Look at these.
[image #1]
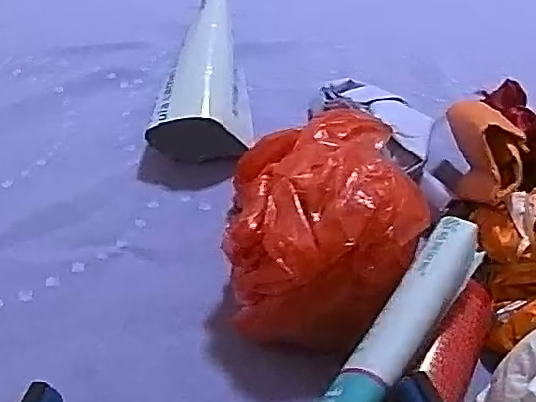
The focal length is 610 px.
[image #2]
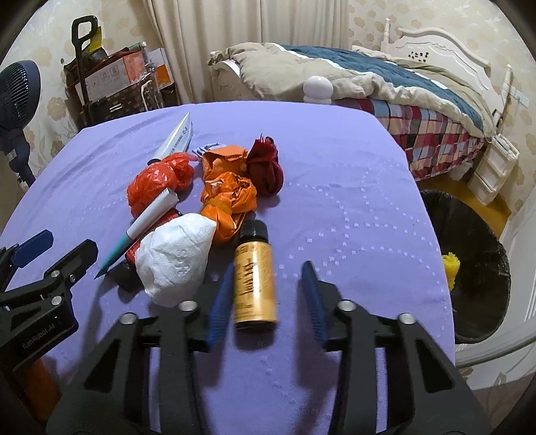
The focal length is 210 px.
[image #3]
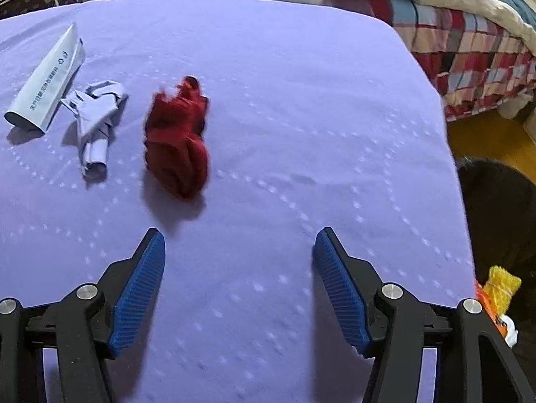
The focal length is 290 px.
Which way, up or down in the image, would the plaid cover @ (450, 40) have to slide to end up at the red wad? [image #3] down
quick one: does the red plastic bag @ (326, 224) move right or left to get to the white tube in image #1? left
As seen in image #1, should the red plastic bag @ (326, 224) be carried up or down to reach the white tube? up
